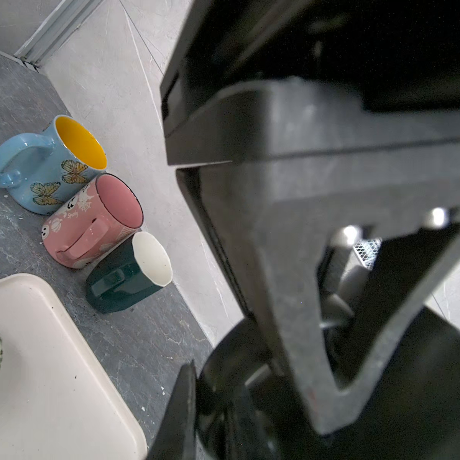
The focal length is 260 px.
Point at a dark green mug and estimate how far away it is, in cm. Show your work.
Position in the image: (133, 272)
Edge pixels: (111, 251), (141, 299)
Span in the image = √((141 - 111)² + (299 - 251)²) = 57 px
Actual span ≈ 7.5 cm
Depth = focal length · actual span / span in the image = 260 · 7.5 / 57 = 34.2 cm
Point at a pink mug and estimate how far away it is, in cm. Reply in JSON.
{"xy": [100, 216], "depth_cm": 32.5}
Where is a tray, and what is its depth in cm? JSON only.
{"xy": [51, 411], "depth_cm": 26.8}
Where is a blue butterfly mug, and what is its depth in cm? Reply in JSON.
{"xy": [43, 166], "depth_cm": 33.0}
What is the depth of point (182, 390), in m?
0.080
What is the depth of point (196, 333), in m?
0.595
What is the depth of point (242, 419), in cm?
6.8
